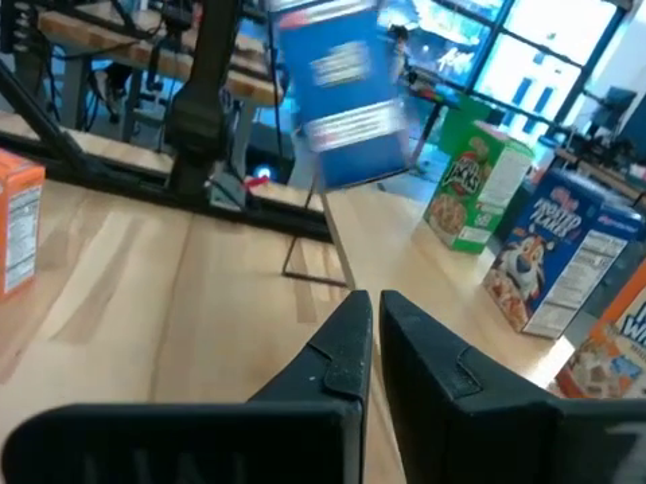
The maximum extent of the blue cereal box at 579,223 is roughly 0.13 m.
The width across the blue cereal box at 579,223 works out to 0.08 m.
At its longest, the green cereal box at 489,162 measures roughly 0.12 m.
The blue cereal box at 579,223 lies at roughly 0.32 m from the camera.
